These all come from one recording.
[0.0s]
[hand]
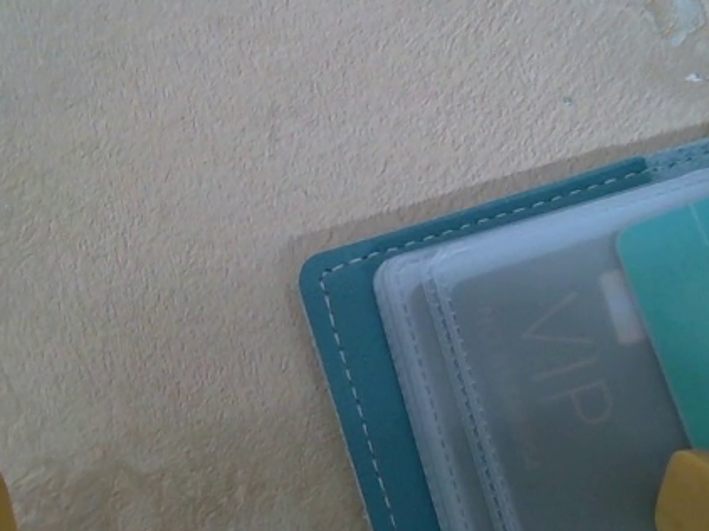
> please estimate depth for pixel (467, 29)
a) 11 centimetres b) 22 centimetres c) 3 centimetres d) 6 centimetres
a)
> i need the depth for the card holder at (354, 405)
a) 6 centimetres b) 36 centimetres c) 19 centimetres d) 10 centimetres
d)
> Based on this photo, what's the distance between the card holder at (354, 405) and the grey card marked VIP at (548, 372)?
3 centimetres
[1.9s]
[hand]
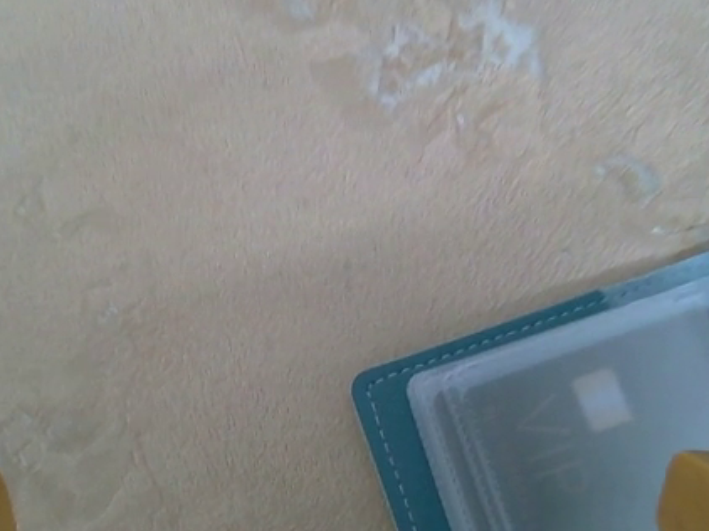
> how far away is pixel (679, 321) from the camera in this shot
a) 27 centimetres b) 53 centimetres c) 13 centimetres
c)
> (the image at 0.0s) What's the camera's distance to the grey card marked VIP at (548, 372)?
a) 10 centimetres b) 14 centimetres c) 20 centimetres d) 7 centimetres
a)
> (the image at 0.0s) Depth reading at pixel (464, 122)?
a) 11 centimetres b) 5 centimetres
a)
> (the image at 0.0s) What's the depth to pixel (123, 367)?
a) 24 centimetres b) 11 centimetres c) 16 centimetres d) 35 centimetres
b)
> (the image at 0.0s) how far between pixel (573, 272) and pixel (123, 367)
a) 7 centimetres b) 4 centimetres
a)
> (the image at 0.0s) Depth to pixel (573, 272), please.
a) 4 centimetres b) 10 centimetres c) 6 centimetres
b)
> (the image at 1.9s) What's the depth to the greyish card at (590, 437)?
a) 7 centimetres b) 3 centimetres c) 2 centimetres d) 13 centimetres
d)
